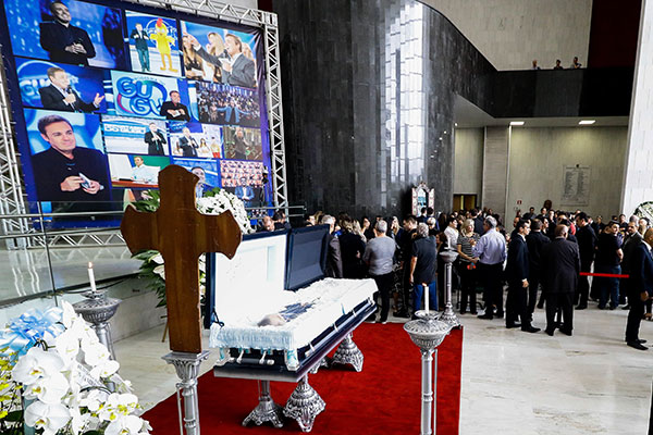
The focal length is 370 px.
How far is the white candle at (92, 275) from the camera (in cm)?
240.4
